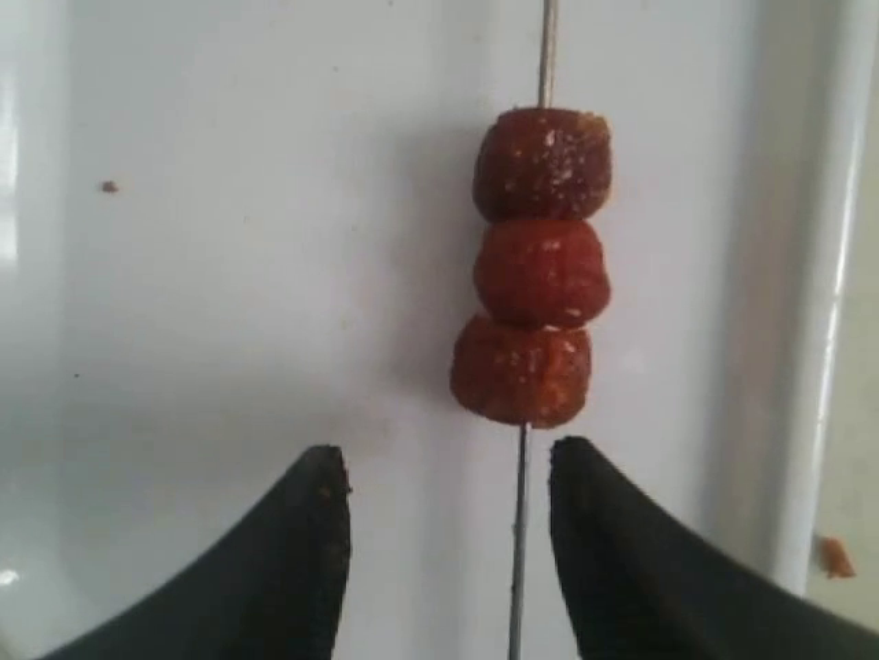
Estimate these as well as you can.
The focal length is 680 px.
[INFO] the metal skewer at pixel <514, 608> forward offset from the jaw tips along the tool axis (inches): 0.8
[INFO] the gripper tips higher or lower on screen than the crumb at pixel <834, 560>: higher
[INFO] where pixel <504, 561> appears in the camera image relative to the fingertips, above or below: below
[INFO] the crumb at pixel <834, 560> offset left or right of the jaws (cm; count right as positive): 8.2
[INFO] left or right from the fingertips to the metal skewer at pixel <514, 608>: right
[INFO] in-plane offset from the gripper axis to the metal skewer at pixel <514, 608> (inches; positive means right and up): [0.6, -1.8]
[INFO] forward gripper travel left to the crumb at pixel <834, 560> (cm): 1.4
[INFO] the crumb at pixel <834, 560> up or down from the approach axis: down
